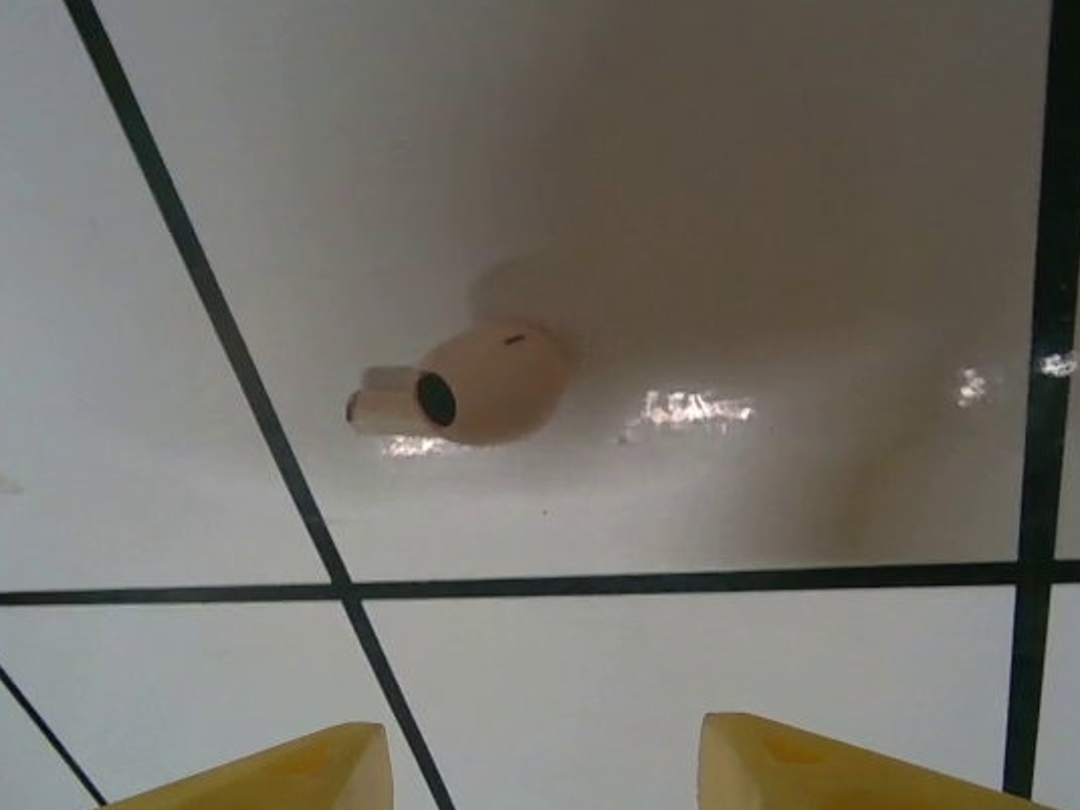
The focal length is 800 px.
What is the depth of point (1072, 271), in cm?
7.9
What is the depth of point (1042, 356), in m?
0.084
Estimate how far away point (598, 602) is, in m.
0.120
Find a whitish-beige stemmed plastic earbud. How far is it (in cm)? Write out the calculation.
Location: (491, 386)
Endpoints: (439, 345), (479, 445)
Size in the image = √((479 − 439)² + (445 − 345)²) = 108 px
Real size ≈ 1.3 cm
Depth = focal length × real size / size in the image = 800 × 1.3 / 108 = 9.6 cm
